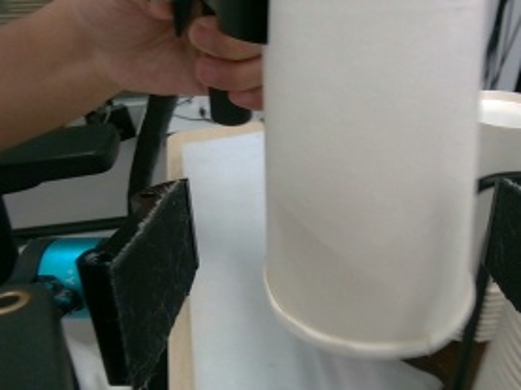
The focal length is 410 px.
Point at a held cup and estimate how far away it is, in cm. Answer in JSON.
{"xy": [371, 179], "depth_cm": 9.2}
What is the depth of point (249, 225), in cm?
37.5
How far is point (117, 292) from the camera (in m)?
0.072
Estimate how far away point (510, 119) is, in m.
0.190
